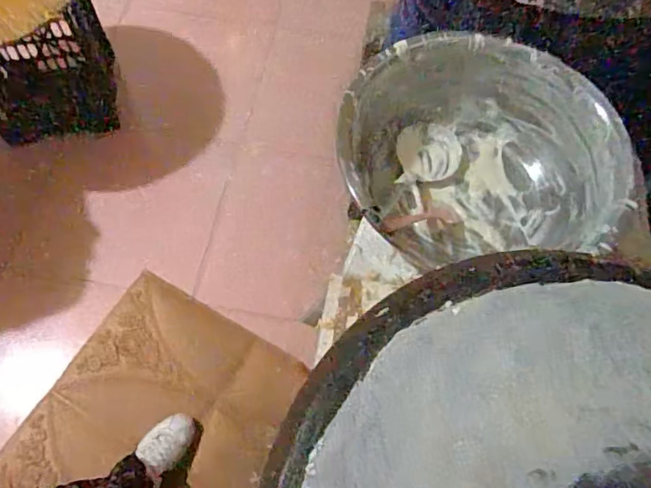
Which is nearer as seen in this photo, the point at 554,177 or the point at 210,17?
the point at 554,177

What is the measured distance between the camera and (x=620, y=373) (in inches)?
18.71

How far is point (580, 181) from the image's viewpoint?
0.876m

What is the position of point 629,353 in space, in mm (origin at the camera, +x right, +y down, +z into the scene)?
(270, 97, 483)

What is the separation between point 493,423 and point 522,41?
0.617 meters

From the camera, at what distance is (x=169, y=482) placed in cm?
109.4

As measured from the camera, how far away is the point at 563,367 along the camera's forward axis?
0.474 m

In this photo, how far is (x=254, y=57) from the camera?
2108 millimetres

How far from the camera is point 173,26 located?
2.109 m

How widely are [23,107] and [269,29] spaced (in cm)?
99.1

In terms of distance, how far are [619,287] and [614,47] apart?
46.2 cm

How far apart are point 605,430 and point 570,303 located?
0.109 meters

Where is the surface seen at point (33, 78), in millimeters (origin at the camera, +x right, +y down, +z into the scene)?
(-780, -440, 1420)

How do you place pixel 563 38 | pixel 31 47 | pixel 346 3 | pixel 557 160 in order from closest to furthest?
1. pixel 563 38
2. pixel 557 160
3. pixel 31 47
4. pixel 346 3

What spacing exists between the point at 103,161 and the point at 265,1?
35.96 inches

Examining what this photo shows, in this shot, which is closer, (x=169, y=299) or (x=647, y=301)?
(x=647, y=301)

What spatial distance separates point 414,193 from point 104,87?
103.0cm

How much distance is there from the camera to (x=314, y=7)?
203.3 cm

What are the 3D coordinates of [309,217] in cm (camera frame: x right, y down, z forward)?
(-4.9, -8.1, 161.0)

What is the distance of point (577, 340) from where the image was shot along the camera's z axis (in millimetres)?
485

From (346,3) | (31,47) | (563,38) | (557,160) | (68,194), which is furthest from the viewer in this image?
(346,3)

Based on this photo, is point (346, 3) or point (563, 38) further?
point (346, 3)

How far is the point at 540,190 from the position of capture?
0.879 meters
